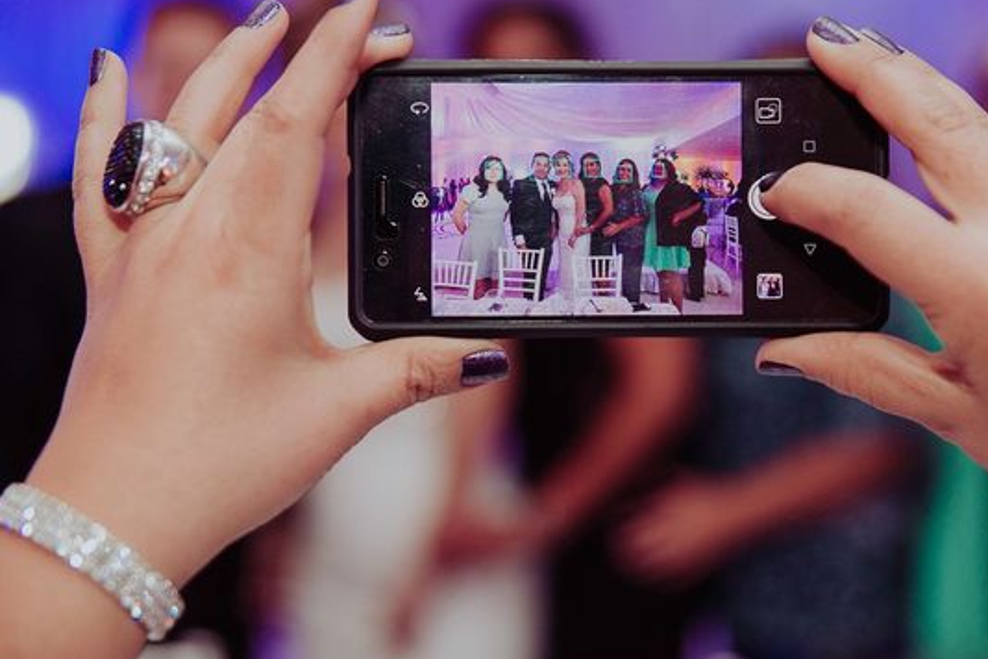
Would you say the silver ring seen at (148, 167) is wider than 4 cm?
a: Yes
b: No
b
Compute the depth of the smartphone seen at (598, 200) in camera coordinates.
a: 49.1 cm
b: 15.7 cm
c: 27.8 cm
a
What would a ruler say the smartphone seen at (598, 200) is, lengthwise?
a: 7.2 cm
b: 15.7 cm
b
